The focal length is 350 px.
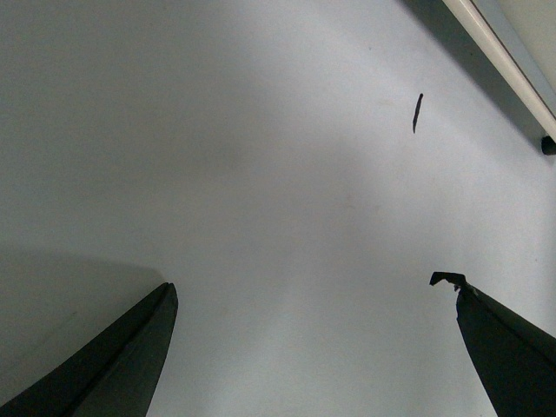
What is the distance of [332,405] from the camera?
146 mm

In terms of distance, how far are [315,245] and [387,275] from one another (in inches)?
2.09

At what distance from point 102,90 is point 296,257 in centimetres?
8.5

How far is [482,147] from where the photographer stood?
24.1 centimetres

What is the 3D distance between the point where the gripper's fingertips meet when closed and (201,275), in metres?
0.034

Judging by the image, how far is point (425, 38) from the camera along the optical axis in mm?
190

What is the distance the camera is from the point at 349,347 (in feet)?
0.503

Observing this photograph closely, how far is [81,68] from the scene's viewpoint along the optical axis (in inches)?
3.57

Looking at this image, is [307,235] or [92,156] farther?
[307,235]

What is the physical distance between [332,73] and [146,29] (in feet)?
0.250

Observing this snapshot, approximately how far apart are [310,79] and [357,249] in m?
0.076

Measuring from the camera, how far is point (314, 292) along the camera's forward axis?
14.0cm

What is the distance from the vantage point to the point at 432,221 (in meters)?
0.198

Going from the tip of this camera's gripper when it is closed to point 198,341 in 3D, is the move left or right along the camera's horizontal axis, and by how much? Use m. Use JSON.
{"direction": "left", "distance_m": 0.034}

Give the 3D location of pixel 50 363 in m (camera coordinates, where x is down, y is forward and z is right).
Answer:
(0.038, 0.087, -0.057)

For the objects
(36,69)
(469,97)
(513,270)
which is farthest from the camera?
(513,270)

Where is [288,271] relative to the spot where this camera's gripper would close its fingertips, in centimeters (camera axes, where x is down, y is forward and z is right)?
(0.1, 3.0, -0.5)

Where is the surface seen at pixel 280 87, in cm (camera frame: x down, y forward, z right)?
(-4.7, 12.8, 0.1)

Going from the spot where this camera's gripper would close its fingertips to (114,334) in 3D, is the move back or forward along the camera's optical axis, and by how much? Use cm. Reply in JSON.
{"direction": "back", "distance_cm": 2.6}

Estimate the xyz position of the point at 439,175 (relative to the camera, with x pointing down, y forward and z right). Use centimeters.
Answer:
(-2.2, 20.2, 9.5)

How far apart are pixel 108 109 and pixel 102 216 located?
0.096ft

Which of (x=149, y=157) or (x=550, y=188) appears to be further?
(x=550, y=188)

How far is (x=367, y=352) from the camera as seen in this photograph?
6.33 inches

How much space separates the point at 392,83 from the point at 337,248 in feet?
0.290

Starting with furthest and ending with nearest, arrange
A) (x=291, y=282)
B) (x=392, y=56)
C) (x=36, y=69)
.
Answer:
(x=392, y=56) → (x=291, y=282) → (x=36, y=69)

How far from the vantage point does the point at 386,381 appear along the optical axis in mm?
170
